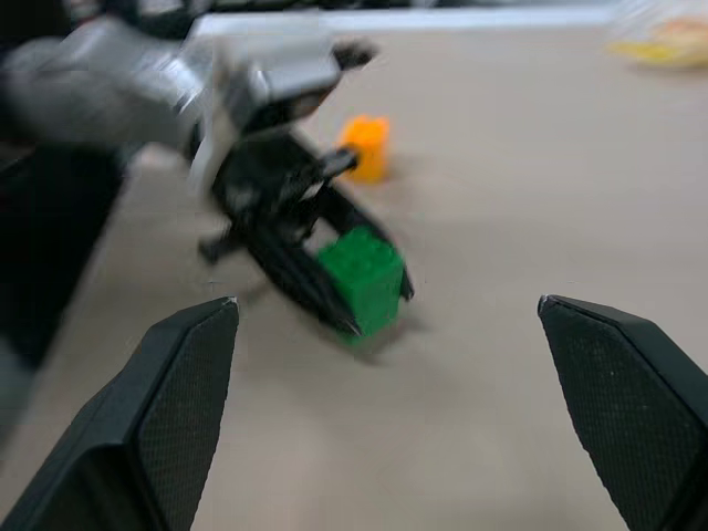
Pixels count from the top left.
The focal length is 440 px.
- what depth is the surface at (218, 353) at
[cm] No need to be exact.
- 9 cm.
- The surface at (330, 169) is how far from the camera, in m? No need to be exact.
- 0.25 m.
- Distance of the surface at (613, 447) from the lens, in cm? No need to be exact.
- 8 cm.
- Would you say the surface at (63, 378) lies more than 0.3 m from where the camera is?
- No.
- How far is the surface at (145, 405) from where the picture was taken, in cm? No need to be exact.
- 6 cm.
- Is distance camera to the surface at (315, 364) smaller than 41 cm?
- Yes.
